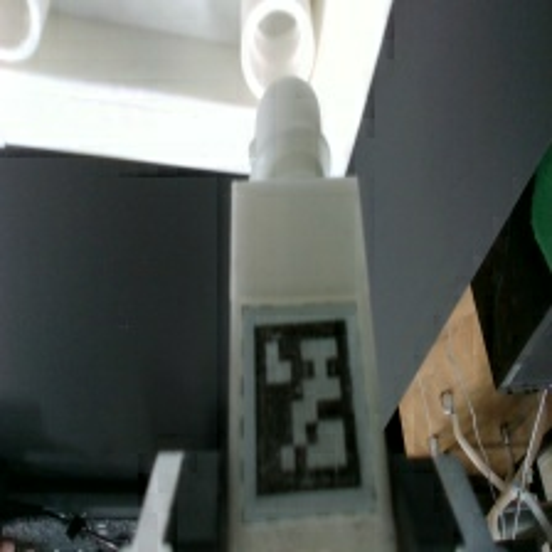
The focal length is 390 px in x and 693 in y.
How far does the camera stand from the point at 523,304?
92.9 cm

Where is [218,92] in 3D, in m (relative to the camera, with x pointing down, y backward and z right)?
(-0.049, -0.189, -0.030)

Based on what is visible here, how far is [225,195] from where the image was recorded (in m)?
0.256

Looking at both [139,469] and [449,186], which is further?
[139,469]

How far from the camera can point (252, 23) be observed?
165mm

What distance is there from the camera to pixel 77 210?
253 mm

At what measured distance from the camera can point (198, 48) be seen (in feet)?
0.644

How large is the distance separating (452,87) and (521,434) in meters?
2.297

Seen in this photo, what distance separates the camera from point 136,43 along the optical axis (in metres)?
0.189

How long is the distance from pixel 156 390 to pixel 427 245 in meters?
0.256

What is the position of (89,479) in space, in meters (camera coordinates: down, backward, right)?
(0.138, -0.463, -0.225)

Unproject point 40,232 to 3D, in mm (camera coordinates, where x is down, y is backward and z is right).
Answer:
(-15, -260, -159)

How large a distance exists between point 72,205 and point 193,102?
0.114 meters

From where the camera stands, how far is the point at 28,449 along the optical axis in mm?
413

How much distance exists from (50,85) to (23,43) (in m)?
0.015

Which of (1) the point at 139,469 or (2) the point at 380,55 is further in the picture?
(1) the point at 139,469

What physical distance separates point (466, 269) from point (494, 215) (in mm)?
38

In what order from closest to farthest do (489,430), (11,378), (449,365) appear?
(11,378), (449,365), (489,430)

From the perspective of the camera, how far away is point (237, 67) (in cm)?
19.7

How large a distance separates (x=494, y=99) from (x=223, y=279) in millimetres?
195

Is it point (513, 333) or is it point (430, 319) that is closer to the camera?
point (430, 319)

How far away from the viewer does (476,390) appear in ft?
5.926

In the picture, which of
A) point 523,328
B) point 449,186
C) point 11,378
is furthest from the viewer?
point 523,328
